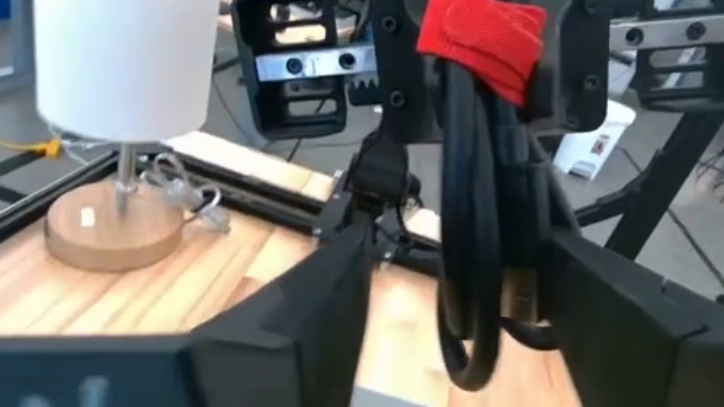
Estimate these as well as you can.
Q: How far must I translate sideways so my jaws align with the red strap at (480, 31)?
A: 0.003 meters to the right to line up with the red strap at (480, 31).
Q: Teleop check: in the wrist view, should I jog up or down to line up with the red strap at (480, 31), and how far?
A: 0.048 meters up relative to the gripper axis.
